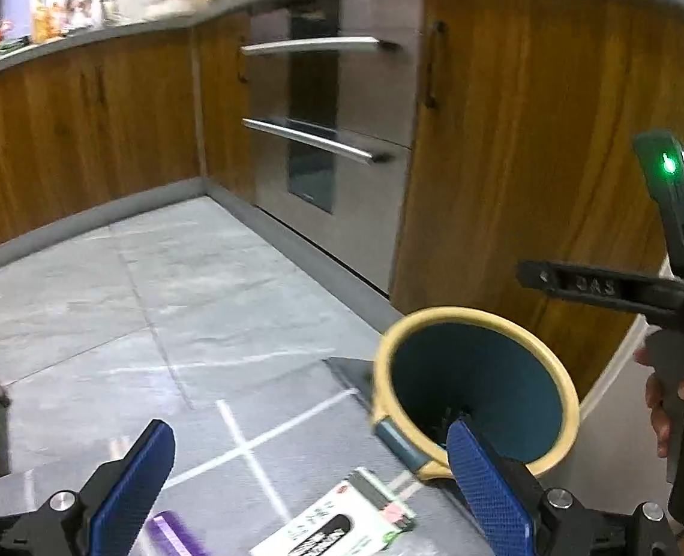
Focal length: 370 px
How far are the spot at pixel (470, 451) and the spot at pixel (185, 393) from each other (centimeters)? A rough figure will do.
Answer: 68 cm
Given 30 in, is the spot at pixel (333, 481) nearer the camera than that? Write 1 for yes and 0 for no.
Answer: 1
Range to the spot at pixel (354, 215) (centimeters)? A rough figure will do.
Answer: 78 cm
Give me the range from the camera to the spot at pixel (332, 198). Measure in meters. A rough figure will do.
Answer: 0.82 m
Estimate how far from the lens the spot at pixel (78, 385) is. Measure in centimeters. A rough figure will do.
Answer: 62 cm
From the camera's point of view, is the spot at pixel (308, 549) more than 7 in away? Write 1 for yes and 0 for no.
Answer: 1
